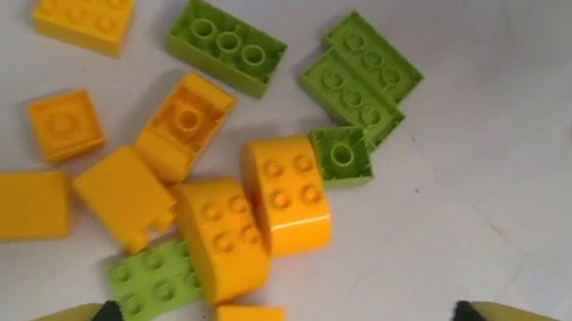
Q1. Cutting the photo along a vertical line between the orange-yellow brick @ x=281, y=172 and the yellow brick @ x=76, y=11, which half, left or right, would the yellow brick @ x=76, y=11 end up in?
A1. left

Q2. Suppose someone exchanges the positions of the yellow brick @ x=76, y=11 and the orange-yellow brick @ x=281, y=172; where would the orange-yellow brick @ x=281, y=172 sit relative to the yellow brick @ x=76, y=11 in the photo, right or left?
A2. left

